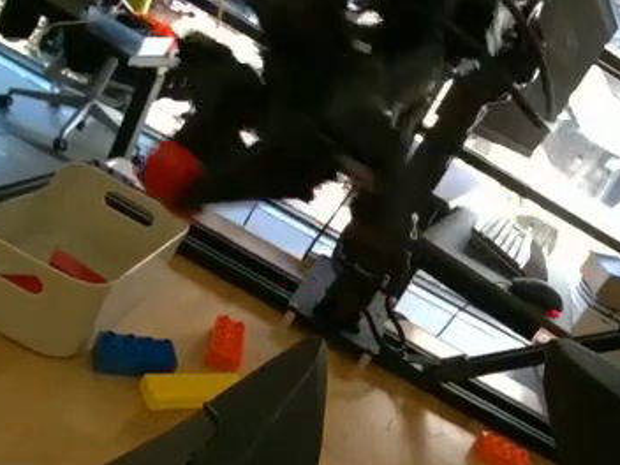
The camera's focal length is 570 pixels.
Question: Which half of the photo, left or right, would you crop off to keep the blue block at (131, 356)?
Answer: right

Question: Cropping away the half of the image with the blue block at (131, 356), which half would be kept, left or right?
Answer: right

